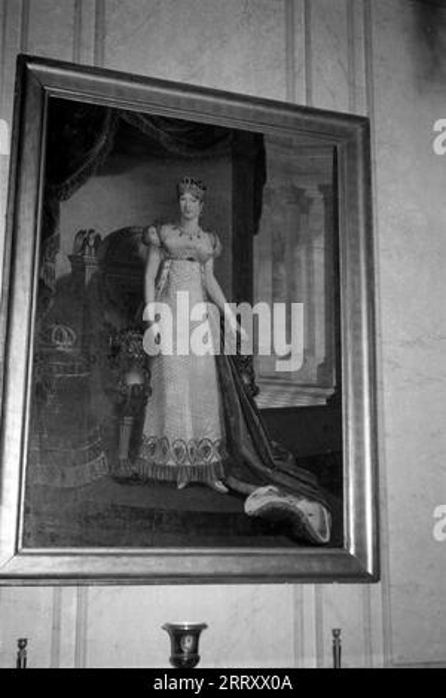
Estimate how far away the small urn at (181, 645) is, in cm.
300.2
